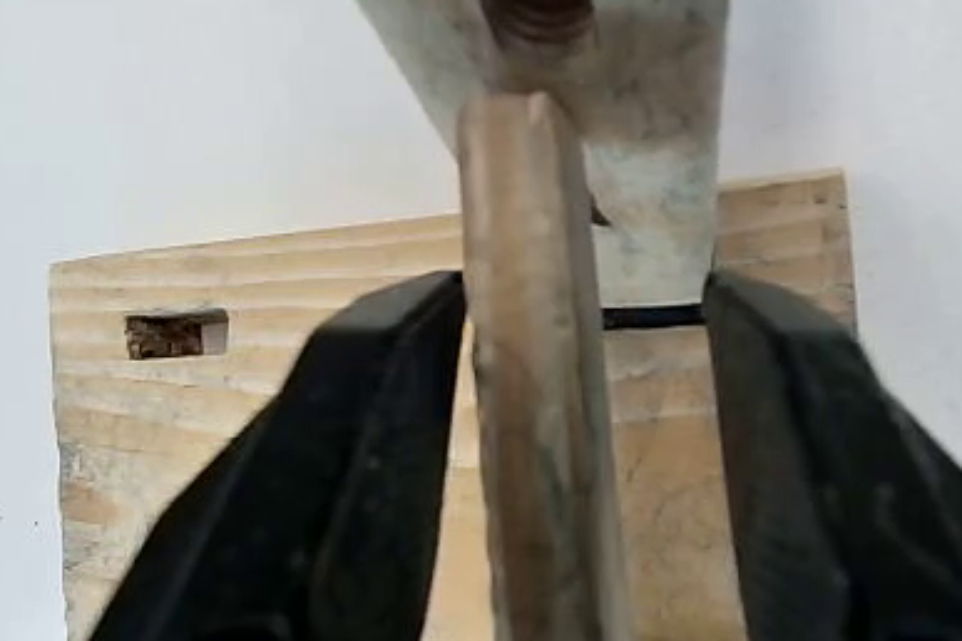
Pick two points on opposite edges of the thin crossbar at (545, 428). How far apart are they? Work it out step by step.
Real span ≈ 1.4 cm
Edge pixels: (482, 434), (610, 423)
Span in the image = sqrt((610 - 482)^2 + (434 - 423)^2) = 128 px
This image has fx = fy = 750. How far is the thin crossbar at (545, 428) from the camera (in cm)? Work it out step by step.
Distance = focal length * real span / span in the image = 750 * 1.4 / 128 = 8.2 cm
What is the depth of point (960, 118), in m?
0.174
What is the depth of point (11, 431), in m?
0.269
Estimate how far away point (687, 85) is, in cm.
7.9
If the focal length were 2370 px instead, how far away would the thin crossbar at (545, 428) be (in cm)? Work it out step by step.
Distance = focal length * real span / span in the image = 2370 * 1.4 / 128 = 25.9 cm
